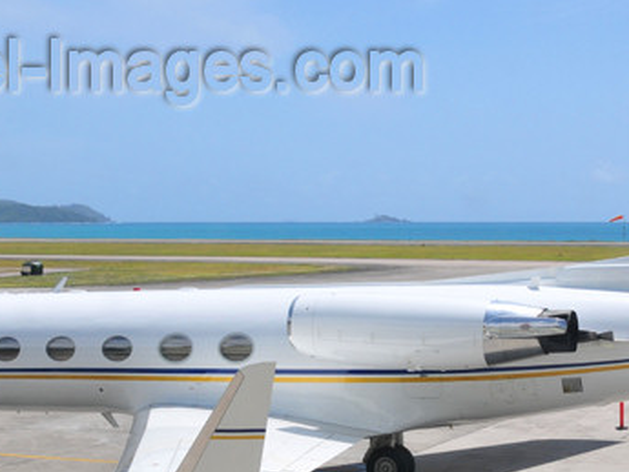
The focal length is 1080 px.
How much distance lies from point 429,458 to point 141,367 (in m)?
5.45

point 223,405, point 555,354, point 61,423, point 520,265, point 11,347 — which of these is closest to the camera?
point 223,405

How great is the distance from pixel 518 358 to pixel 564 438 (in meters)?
6.39

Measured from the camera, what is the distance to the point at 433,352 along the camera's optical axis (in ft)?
47.8

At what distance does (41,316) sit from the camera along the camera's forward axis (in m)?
17.4

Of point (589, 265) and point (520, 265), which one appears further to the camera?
point (520, 265)

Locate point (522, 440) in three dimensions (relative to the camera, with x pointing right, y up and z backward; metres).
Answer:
(3.89, -3.82, -19.88)

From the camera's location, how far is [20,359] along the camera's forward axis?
56.5ft

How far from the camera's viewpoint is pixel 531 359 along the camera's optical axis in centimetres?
1452

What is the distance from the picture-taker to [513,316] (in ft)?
46.2

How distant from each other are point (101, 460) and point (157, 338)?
3903 mm

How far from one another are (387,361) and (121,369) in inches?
169

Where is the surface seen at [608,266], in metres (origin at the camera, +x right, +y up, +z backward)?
(4.24, -0.45, -15.44)

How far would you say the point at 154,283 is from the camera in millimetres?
57203

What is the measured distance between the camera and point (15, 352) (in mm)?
17272

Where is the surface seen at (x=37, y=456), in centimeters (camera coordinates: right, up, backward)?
(-499, -399, -1952)

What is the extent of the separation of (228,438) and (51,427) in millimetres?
12411

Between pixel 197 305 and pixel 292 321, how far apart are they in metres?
1.87

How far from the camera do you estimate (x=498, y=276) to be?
672 inches

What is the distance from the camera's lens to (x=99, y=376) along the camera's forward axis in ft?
54.7

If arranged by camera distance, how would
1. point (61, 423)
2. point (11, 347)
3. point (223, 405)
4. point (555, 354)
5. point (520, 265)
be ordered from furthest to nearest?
point (520, 265) > point (61, 423) > point (11, 347) > point (555, 354) > point (223, 405)

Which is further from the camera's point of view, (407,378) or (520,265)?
(520,265)
